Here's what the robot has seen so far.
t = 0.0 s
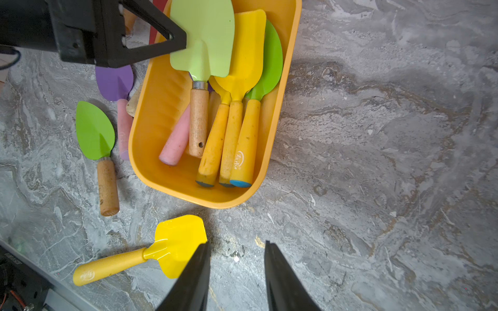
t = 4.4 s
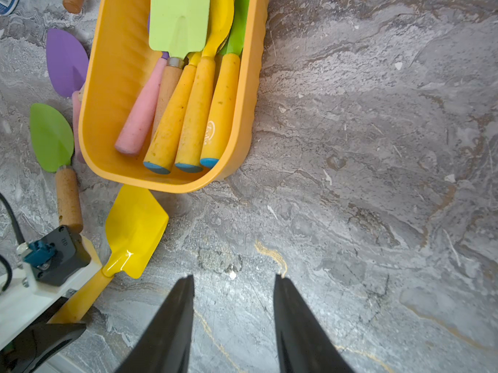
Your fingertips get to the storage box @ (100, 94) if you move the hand 13.4 cm to the left, 2.7 cm up and 17.5 cm forward.
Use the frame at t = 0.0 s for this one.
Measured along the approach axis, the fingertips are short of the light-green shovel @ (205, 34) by 17.2 cm.
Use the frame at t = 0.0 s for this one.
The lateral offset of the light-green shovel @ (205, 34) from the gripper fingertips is 4.1 cm to the left.
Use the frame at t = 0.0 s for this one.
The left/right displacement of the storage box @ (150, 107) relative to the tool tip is 11.1 cm to the left.
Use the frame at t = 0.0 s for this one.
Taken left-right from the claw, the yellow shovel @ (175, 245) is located 9.0 cm to the left.
